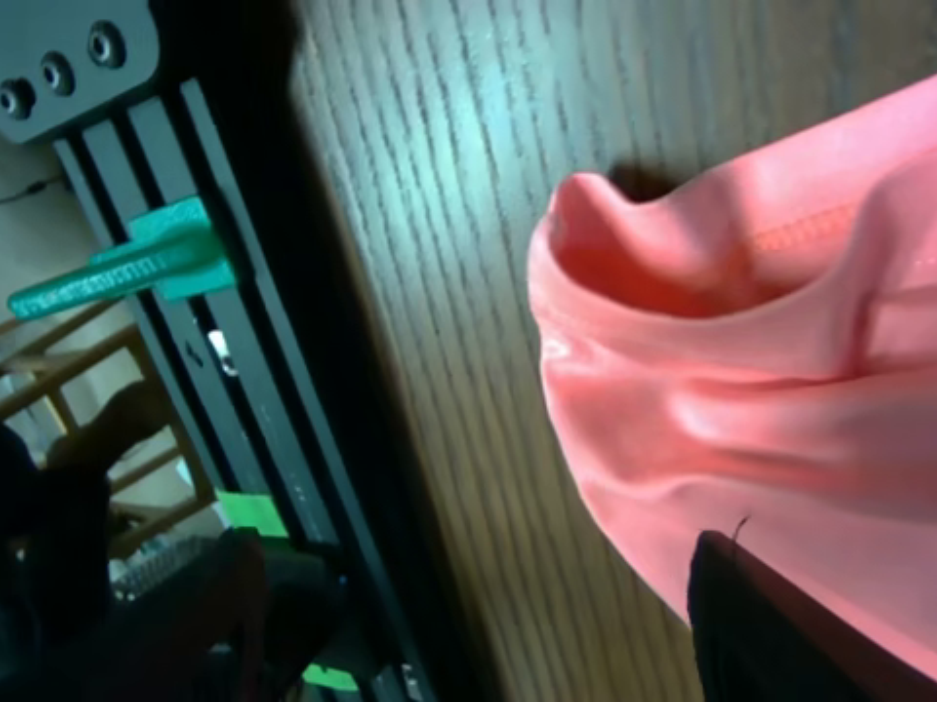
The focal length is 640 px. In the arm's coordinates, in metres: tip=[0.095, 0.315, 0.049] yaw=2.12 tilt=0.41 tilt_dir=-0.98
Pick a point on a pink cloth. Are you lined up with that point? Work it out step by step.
Pink cloth: at (824, 322)
Going straight down, the gripper lands at: (581, 401)
Error right in the picture ≈ 0.044 m
Error up in the picture ≈ 0.027 m
Picture right, in the arm's axes = (cos(yaw), sin(yaw)) = (cos(2.12), sin(2.12)) = (-0.522, 0.853)
Picture up, in the arm's axes = (-sin(yaw), cos(yaw)) = (-0.853, -0.522)
Move = error right * picture right + error up * picture up = 0.044 * (-0.522, 0.853) + 0.027 * (-0.853, -0.522) = (-0.046, 0.023) m
New position = tip + move = (0.095, 0.315) + (-0.046, 0.023) = (0.049, 0.338) m
Length of the move = sqrt((-0.046)^2 + 0.023^2) = 0.051 m
Lined up (within 0.02 m)? 0.051 >= 0.02, so no
